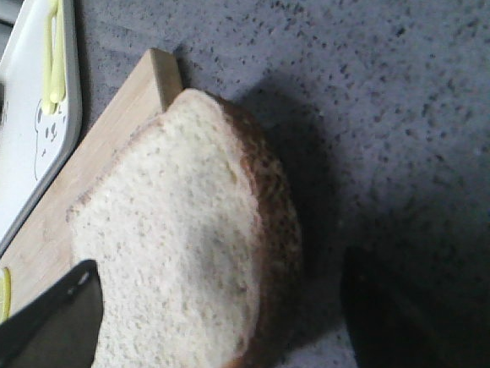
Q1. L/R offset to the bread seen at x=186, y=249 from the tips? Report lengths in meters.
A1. left: 0.014

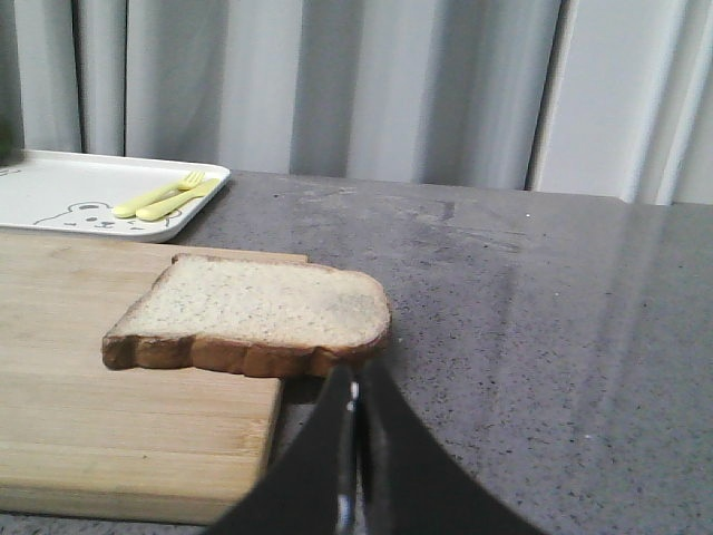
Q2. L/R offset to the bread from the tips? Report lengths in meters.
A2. left: 0.054

